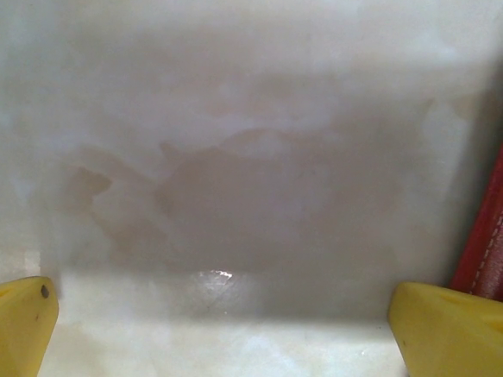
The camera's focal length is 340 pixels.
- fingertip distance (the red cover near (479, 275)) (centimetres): 6
